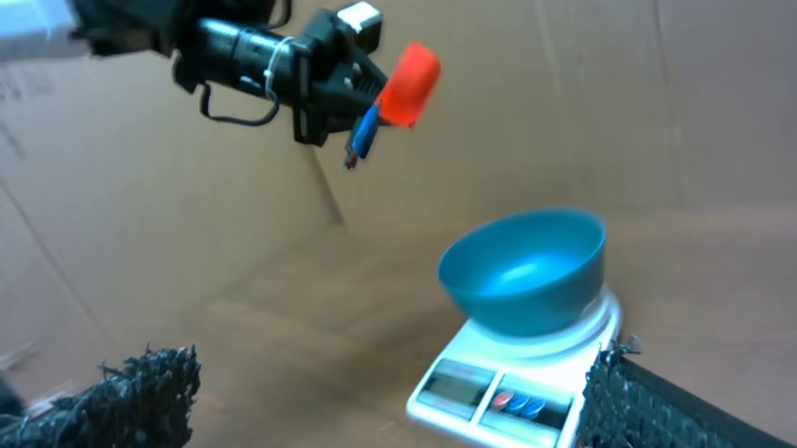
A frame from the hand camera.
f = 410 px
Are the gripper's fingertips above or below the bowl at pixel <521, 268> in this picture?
below
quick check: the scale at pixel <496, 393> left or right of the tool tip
right
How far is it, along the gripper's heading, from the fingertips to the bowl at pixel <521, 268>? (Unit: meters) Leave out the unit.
0.334
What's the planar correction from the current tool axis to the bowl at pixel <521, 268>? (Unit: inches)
right 5.7 and down 6.8
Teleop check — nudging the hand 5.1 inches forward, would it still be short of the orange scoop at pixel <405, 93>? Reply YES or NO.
YES
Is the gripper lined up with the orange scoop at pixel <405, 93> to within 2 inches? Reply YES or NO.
YES
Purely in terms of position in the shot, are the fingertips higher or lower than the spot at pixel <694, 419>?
higher
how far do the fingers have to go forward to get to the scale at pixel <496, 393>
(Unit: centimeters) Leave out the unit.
18.6
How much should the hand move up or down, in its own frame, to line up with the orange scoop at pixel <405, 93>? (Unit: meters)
up 0.033
